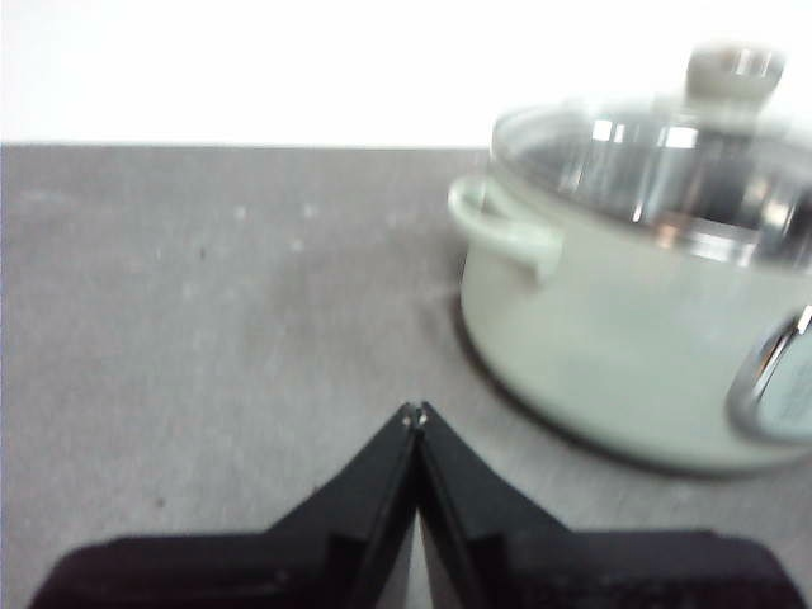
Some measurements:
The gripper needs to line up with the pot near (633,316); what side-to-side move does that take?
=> 10.0 cm to the right
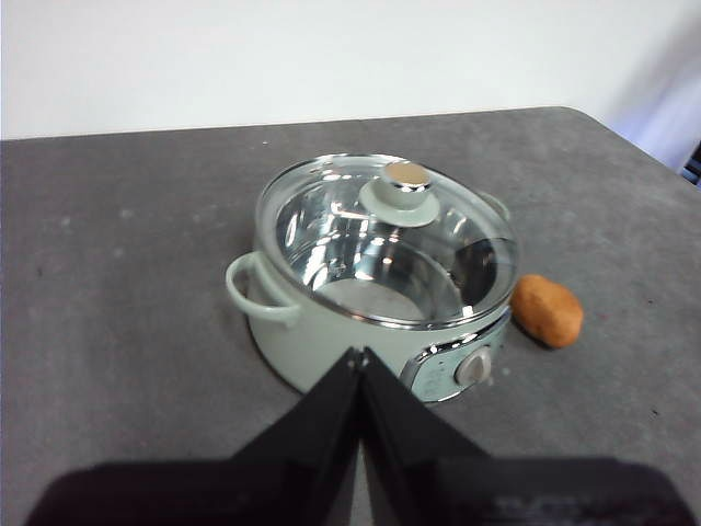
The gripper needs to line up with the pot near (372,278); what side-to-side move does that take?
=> 1.7 cm to the right
